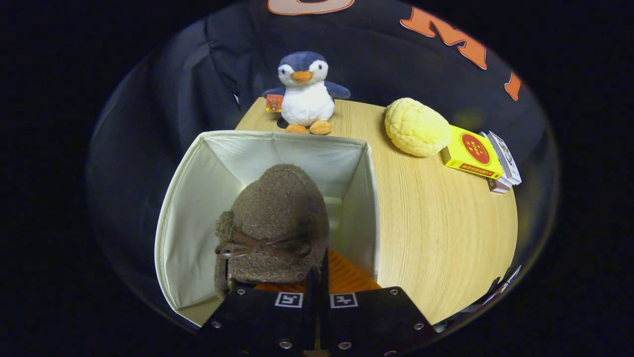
**At what distance from the camera does the melon bun at pixel x=416, y=126 appear? I need it in centimeters. Tell me briefly.**
Estimated at 27.8 centimetres.

**The open white storage box at pixel x=198, y=208 — depth? I need it in centimeters. Tell me briefly.**
Roughly 16.5 centimetres from the viewpoint.

**I want to know how far the penguin plush at pixel x=305, y=93 is from the camera. I need it in centimeters. Answer in a sentence.**
I'd say 28.5 centimetres.

**Work out how far the point at x=338, y=97 is from the camera's viewpoint. I need it in centimeters. Tell me briefly.**
Approximately 30.7 centimetres.

**How far from the camera would you say the counter at pixel x=436, y=223 is? I need it in centimeters. Answer in a sentence.**
Its depth is about 28.4 centimetres.

**Which is nearer in depth, the point at x=392, y=108 or the point at x=248, y=114? Answer in a sentence.**
The closer one is the point at x=392, y=108.

**What's the depth of the point at x=341, y=100 in this frame? I need it in centimeters. Answer in a sentence.**
Its depth is about 46.1 centimetres.

